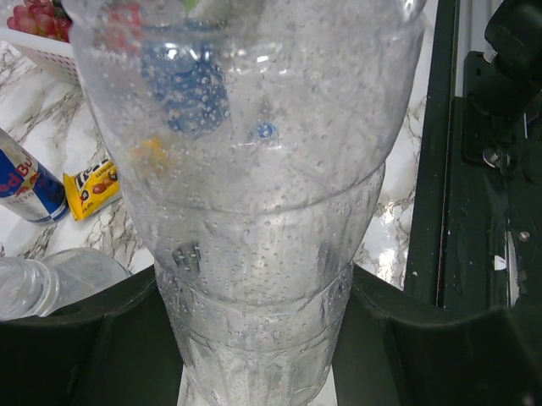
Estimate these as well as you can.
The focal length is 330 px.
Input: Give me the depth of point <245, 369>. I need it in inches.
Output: 3.5
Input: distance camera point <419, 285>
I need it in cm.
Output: 33.2
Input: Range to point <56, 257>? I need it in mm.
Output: 177
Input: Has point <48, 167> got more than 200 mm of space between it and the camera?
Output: yep
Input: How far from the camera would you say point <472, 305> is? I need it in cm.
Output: 31.8
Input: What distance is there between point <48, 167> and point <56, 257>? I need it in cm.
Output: 28.7
